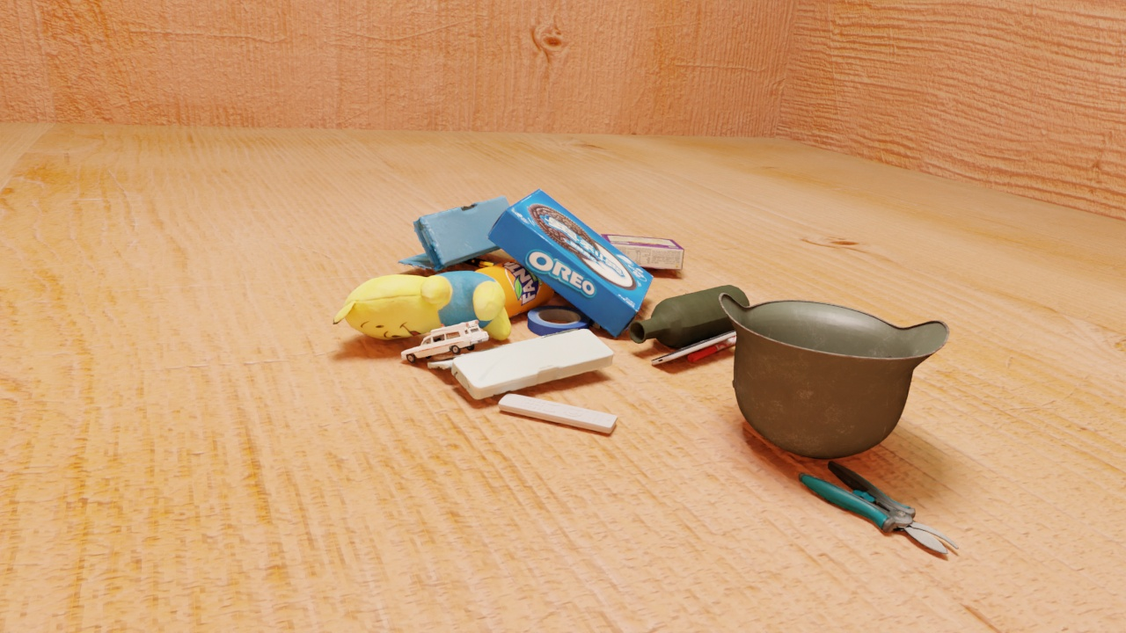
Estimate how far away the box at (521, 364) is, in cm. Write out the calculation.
Opposite edges: (429, 366), (613, 352)
True size ~ 22.7 cm
Apparent size = sqrt((613 - 429)**2 + (366 - 352)**2) = 185 px
Focal length ~ 810 px
Depth = focal length * true size / apparent size = 810 * 22.7 / 185 = 99.4 cm
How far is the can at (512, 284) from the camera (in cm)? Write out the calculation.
Opposite edges: (481, 263), (518, 314)
True size ~ 9.3 cm
Apparent size = sqrt((518 - 481)**2 + (314 - 263)**2) = 63 px
Depth = focal length * true size / apparent size = 810 * 9.3 / 63 = 119.6 cm
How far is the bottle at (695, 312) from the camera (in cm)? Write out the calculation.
Opposite edges: (630, 338), (747, 298)
True size ~ 17.4 cm
Apparent size = sqrt((747 - 630)**2 + (338 - 298)**2) = 124 px
Depth = focal length * true size / apparent size = 810 * 17.4 / 124 = 113.7 cm
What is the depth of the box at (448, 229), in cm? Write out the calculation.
Opposite edges: (401, 263), (506, 199)
True size ~ 21.2 cm
Apparent size = sqrt((506 - 401)**2 + (263 - 199)**2) = 123 px
Depth = focal length * true size / apparent size = 810 * 21.2 / 123 = 139.6 cm
